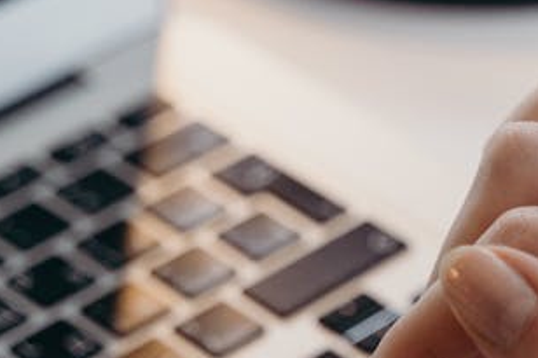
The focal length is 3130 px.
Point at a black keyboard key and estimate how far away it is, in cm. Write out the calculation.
Pixel: (324, 269)
Endpoints: (257, 302), (390, 234)
Size in pixels = √((390 − 257)² + (302 − 234)²) = 149 px
Real size ≈ 3.2 cm
Distance = focal length × real size ÷ size in pixels = 3130 × 3.2 ÷ 149 = 67.2 cm
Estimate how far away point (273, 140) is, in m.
0.718
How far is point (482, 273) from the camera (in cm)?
54.1
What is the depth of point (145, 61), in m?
0.750
